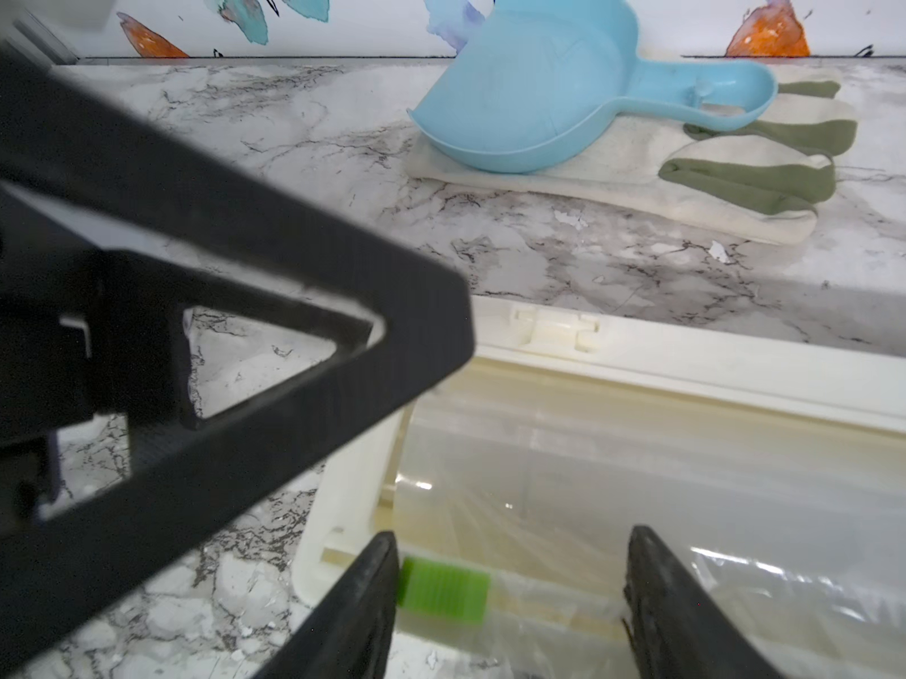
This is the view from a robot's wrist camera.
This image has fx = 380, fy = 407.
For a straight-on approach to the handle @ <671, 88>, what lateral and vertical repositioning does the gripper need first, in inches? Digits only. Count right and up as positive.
[3.6, 4.3]
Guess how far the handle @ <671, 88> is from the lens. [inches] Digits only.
8.2
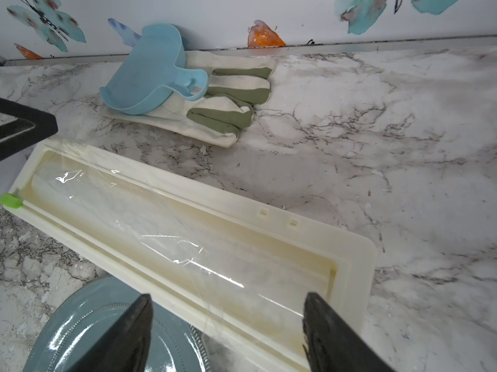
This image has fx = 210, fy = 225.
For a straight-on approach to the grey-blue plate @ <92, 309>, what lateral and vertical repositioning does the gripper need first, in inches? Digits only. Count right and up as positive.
[-5.9, -5.4]
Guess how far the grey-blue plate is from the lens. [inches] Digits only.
9.6
